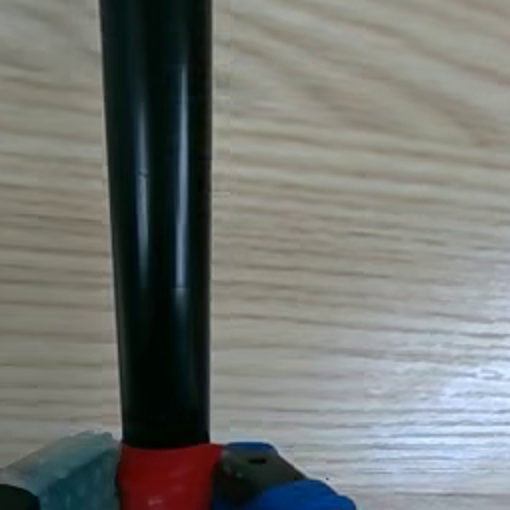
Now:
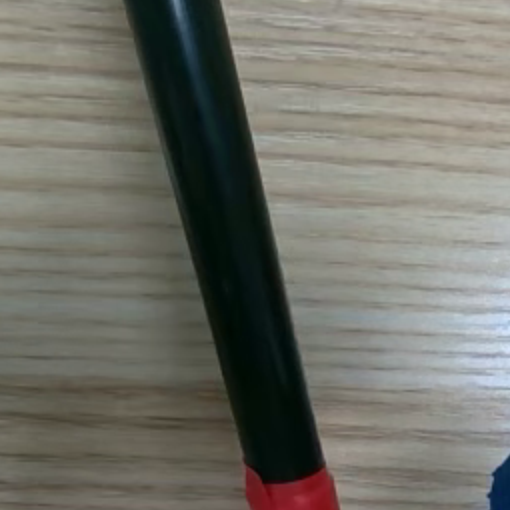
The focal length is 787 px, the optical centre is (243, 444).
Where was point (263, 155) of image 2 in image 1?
hidden
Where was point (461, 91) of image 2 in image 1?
[310, 266]
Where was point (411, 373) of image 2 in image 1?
hidden
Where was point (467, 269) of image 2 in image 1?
[318, 395]
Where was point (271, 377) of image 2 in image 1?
moved
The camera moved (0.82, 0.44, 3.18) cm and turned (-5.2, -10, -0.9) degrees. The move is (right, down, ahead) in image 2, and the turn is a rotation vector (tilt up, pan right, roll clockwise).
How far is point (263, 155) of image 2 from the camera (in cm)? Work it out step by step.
Match in image 1: hidden, so can't triangulate
Depth ≈ 12.0 cm
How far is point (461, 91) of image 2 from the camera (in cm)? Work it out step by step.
Match in image 1: (310, 266)
Lens distortion: small
Corrected for the turn = (310, 266) rotated by (5.2, 10, 0.9) degrees = (459, 184)
Parallax in y = 184 - 91 = 93 px
Pixels from centre = 184 - 444 = -260 px
Depth = (focal length × move down - pixels from centre × move ahead) / parallax = (787 × 0.44 - (-260) × 3.18) / 93 = (346.28 - (-826.8)) / 93 = 1173.08 / 93 = 12.6 cm
